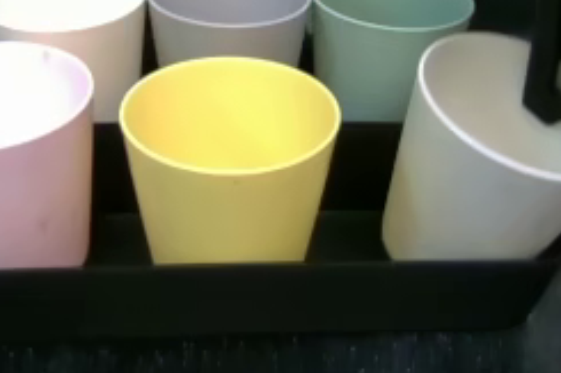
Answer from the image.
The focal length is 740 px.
Determine whether the yellow cup at [232, 117] is narrower than 0.04 m.
1. No 2. Yes
1

Could you figure out which of the sage green cup at [390, 5] and the yellow cup at [232, 117] is farther away?
1. the sage green cup 2. the yellow cup
1

